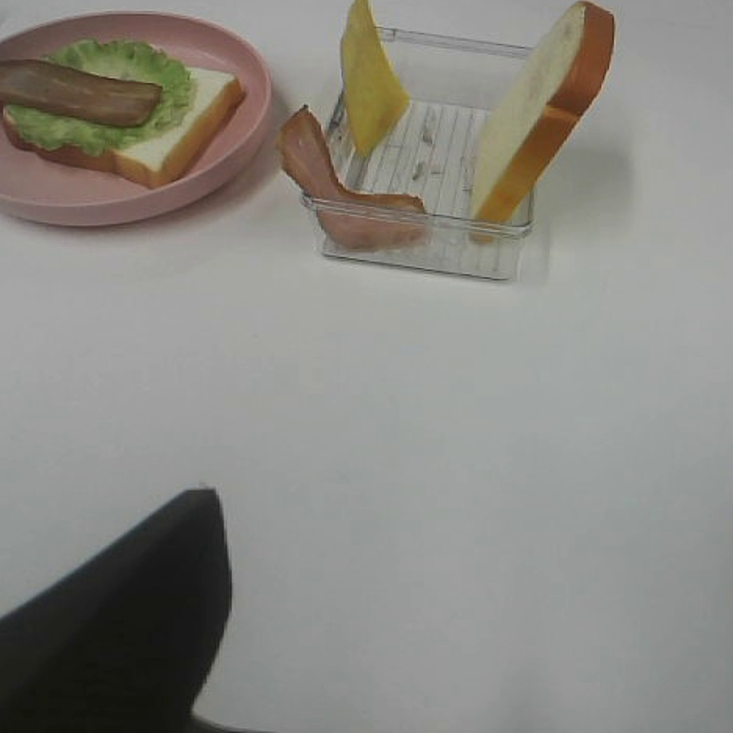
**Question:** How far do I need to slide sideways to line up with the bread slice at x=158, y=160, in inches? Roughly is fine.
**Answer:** 7 to the left

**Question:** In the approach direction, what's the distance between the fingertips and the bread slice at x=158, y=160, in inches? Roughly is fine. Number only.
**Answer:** 15

